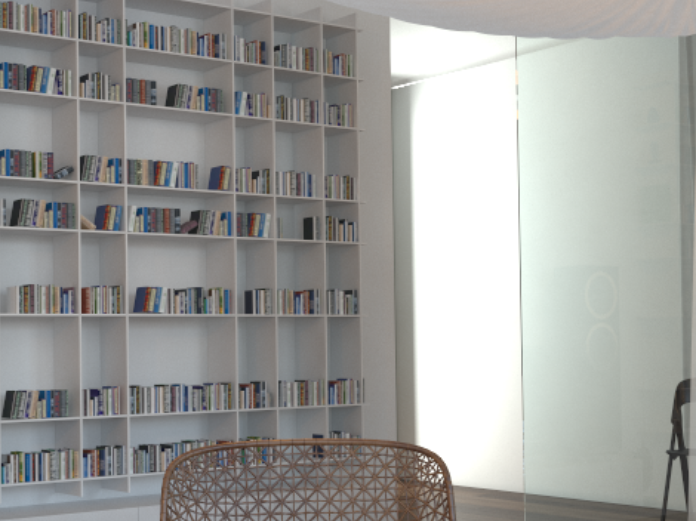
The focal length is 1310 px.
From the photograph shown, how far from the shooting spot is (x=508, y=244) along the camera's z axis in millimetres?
8376

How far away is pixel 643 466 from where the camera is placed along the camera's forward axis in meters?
3.34

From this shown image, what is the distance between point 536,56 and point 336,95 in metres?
2.46

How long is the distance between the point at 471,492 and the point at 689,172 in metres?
5.29

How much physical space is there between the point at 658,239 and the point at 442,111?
5.67 m

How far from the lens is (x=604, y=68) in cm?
348

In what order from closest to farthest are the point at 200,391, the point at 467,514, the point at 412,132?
the point at 200,391 → the point at 467,514 → the point at 412,132

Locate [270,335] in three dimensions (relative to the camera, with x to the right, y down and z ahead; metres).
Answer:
(-0.34, 0.32, 5.63)

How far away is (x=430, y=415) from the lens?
891 centimetres

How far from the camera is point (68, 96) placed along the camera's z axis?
5063mm

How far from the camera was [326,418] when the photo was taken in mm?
5730

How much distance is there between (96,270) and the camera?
17.5 feet

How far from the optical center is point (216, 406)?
5404 mm

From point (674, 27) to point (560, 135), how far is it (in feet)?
4.79

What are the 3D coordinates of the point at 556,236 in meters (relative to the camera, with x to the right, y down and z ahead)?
(0.57, -0.07, 3.60)

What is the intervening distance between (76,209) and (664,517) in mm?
2703

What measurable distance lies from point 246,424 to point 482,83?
3.67 m

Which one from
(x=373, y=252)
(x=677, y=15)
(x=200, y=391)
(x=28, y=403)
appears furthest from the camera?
(x=373, y=252)

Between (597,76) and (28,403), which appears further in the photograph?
(28,403)

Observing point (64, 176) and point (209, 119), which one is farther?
point (209, 119)

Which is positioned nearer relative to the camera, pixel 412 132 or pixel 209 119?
pixel 209 119

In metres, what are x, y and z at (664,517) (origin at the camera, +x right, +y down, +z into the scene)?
(0.79, 0.64, 3.28)

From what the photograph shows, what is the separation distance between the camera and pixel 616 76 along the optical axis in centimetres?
345
